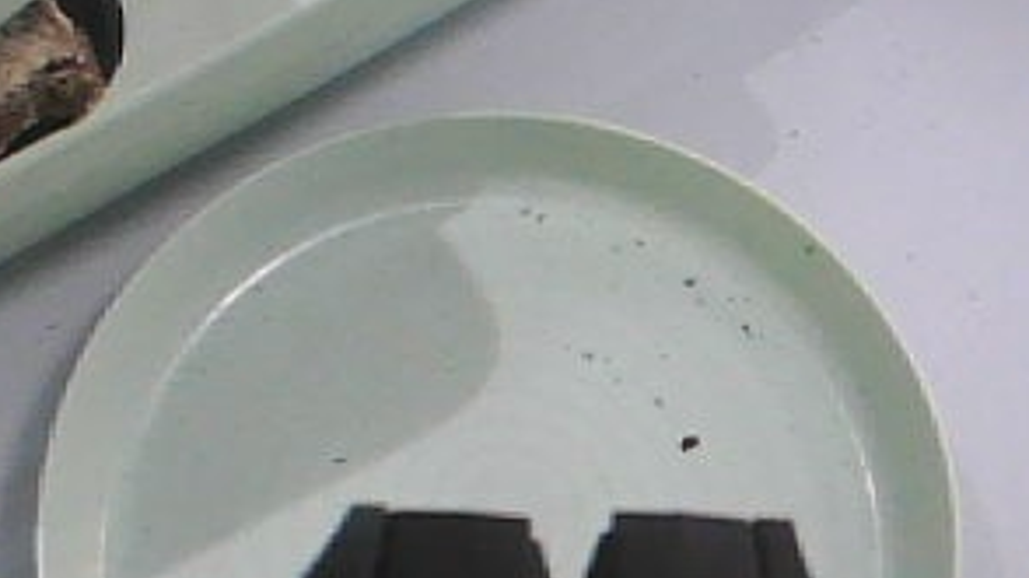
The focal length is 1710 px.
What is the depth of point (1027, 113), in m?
0.44
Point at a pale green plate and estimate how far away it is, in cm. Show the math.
Pixel: (551, 324)
Endpoints: (51, 448), (929, 409)
Apparent size = √((929 - 51)² + (448 - 409)²) = 879 px
Actual size ≈ 18.2 cm
Distance = focal length × actual size / apparent size = 1710 × 18.2 / 879 = 35.4 cm
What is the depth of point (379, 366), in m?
0.38
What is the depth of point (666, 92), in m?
0.43
